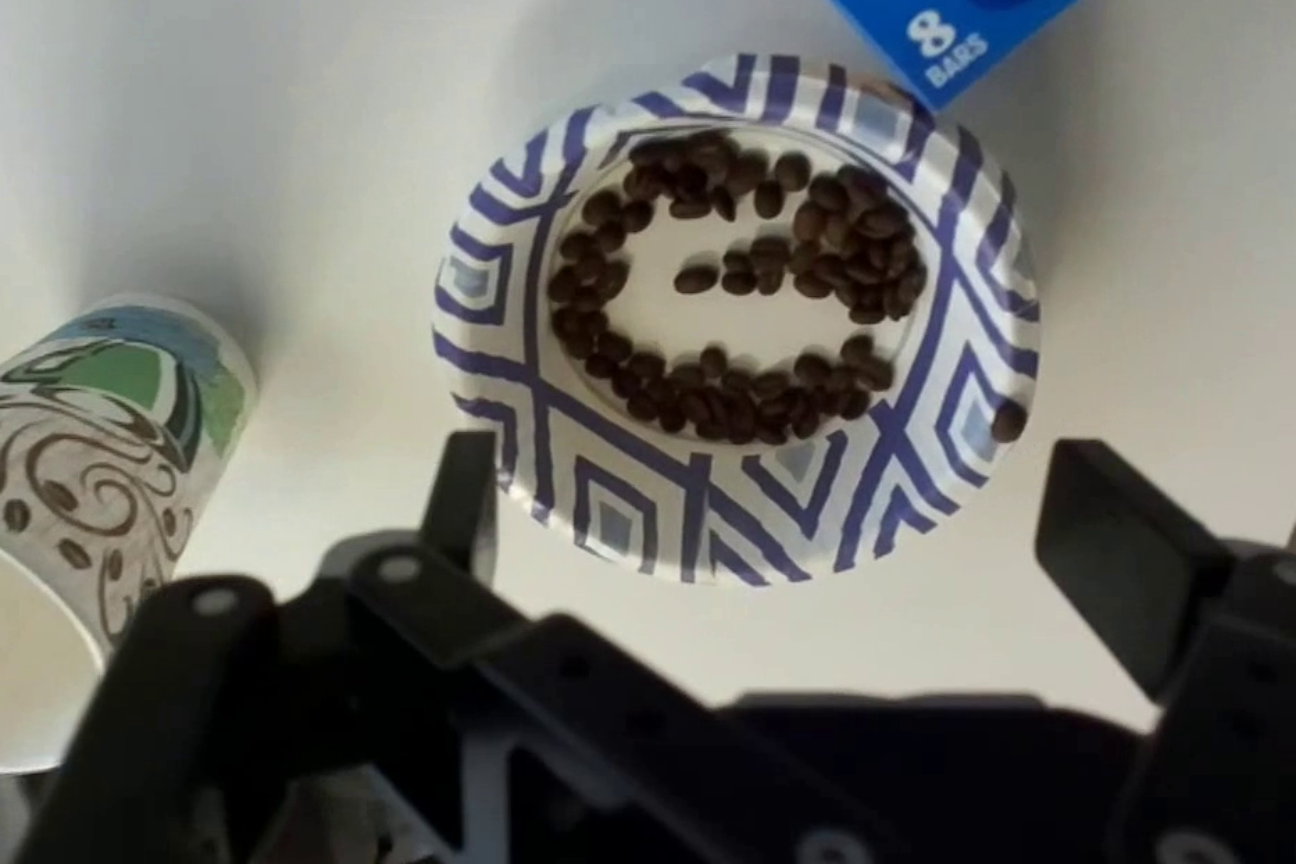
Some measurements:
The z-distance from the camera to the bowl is 28.1 centimetres.
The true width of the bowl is 13.6 centimetres.
